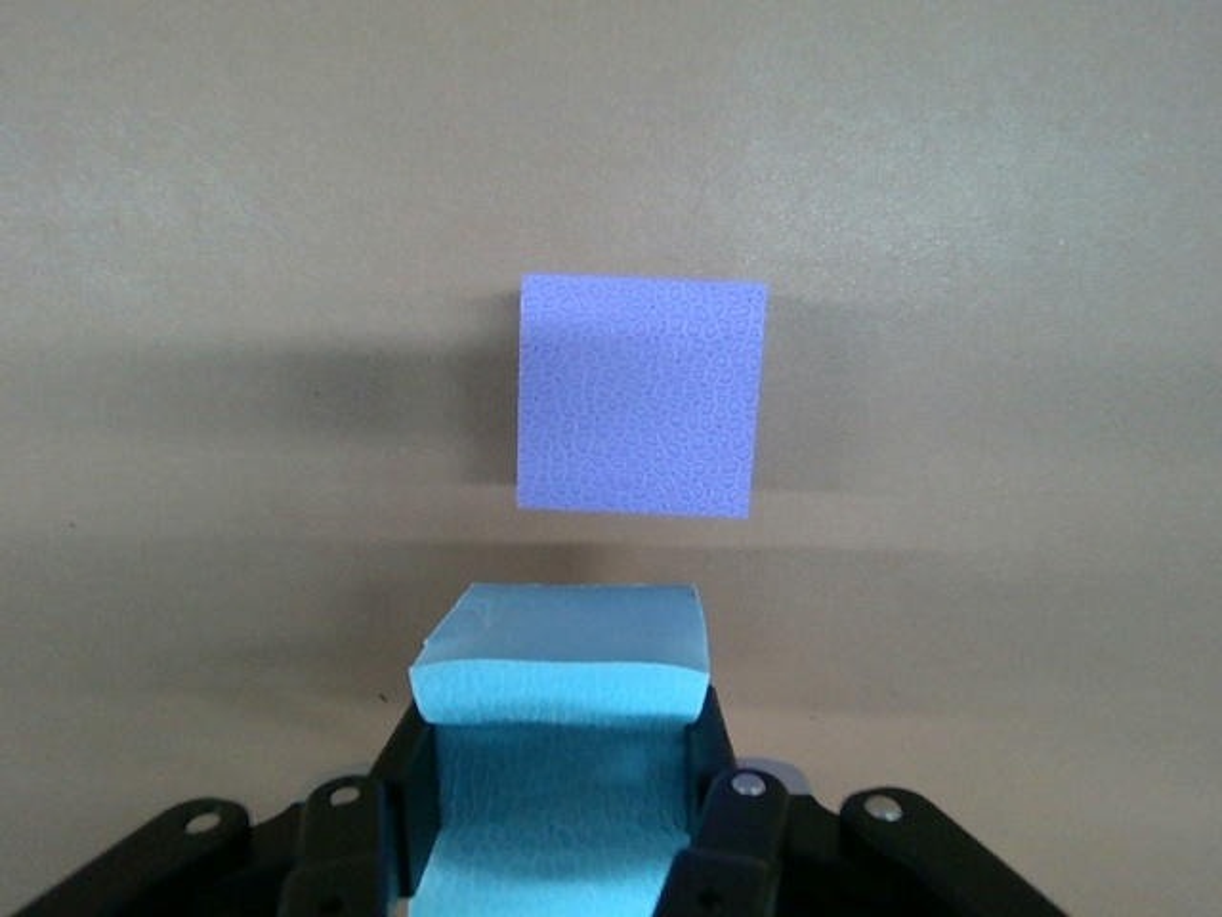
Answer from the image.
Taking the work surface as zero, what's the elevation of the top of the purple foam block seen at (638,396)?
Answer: 2.4 inches
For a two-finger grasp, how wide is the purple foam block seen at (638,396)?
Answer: 2.3 inches
